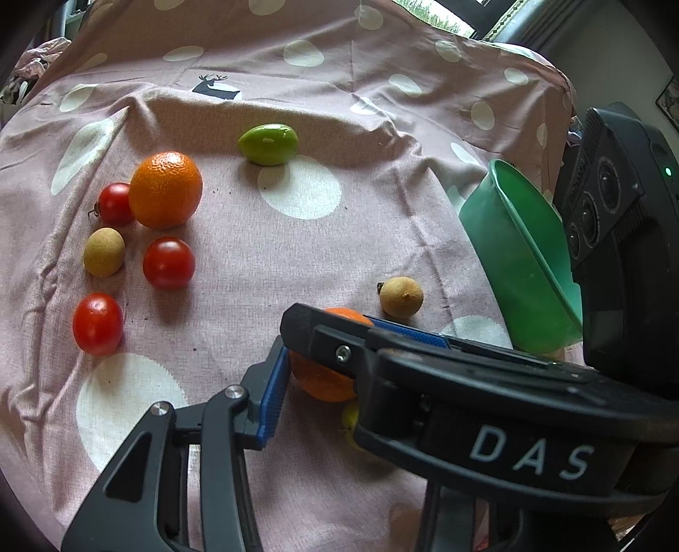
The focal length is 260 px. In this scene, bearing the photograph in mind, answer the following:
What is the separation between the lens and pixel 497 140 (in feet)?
1.444

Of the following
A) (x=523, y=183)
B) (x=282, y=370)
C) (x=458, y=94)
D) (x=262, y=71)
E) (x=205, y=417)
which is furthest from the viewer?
(x=458, y=94)

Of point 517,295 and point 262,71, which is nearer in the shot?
point 517,295

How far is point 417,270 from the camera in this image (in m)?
0.183

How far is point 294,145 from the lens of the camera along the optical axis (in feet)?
0.594

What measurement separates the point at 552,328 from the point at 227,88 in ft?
1.295

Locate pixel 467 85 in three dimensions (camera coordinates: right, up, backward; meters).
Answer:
(0.283, 0.432, -0.413)

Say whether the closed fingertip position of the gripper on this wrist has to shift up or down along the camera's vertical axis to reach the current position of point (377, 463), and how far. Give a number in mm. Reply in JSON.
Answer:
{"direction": "down", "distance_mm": 63}

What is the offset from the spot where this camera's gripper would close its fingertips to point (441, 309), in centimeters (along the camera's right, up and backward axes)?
(6.9, 1.3, -3.8)

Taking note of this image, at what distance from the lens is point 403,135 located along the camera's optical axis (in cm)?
23.3

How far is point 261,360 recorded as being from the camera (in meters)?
0.122

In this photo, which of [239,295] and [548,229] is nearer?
[239,295]

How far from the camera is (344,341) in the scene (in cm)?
7.6

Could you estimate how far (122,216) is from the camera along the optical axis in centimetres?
11.0

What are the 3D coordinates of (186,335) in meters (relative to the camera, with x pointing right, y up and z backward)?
(-0.077, -0.029, -0.112)

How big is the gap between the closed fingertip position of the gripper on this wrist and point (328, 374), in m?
0.033

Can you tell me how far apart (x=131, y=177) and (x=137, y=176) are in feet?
0.184

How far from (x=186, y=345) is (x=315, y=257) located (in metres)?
0.094

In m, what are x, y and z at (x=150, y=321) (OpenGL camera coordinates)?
(-0.097, -0.022, -0.106)

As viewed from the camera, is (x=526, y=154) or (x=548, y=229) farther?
(x=526, y=154)

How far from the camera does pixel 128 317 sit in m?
0.101

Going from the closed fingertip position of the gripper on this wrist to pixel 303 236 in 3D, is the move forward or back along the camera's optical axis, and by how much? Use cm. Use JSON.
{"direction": "forward", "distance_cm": 3.9}

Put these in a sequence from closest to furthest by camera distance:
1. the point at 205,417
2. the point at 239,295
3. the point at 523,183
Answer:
the point at 205,417 < the point at 239,295 < the point at 523,183

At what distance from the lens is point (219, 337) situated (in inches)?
4.66

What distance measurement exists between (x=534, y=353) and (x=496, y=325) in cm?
7.8

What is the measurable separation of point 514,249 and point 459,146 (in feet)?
1.112

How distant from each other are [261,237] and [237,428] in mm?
116
